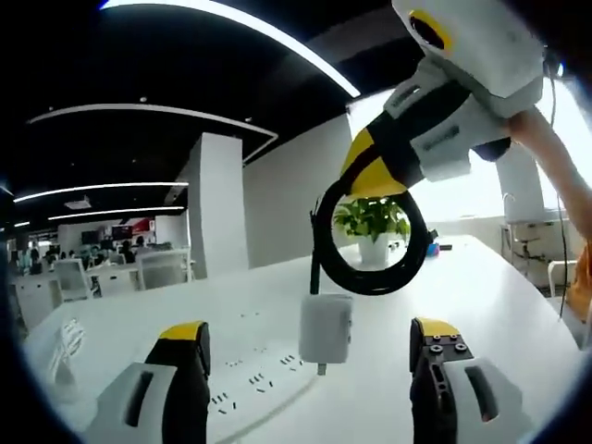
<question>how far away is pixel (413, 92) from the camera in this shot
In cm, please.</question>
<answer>9.8</answer>
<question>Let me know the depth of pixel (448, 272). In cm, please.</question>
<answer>47.7</answer>
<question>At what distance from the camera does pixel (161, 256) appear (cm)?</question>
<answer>110.8</answer>
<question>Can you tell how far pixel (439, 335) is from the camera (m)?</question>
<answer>0.069</answer>
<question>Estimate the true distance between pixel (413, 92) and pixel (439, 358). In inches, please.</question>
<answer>6.3</answer>
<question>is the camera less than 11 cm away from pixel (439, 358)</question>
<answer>yes</answer>
